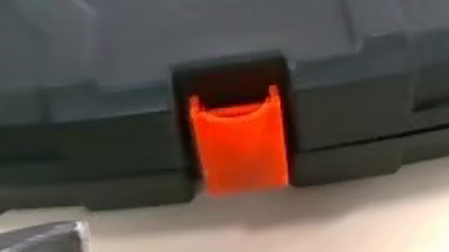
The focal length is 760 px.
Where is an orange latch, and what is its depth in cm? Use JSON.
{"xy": [239, 139], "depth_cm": 21.7}
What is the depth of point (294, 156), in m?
0.234
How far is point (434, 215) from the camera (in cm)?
24.5
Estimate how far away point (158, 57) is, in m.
0.221
